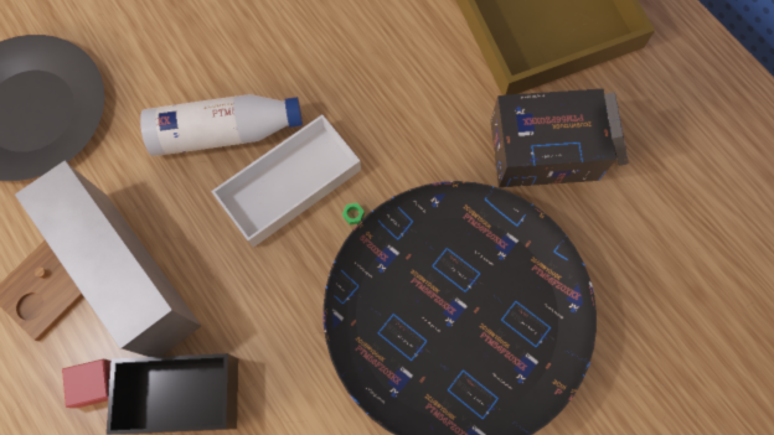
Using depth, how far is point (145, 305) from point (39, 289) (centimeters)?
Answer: ~16.4 cm
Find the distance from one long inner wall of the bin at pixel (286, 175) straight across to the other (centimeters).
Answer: ~6.0 cm
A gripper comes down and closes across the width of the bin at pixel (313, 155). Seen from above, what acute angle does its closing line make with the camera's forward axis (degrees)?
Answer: ~38 degrees
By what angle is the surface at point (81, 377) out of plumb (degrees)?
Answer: ~90 degrees
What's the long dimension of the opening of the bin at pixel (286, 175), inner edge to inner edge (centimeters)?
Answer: ~13.2 cm
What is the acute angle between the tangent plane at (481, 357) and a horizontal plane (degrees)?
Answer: ~0 degrees
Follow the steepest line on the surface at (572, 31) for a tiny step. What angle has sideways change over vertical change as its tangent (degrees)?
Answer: ~90 degrees
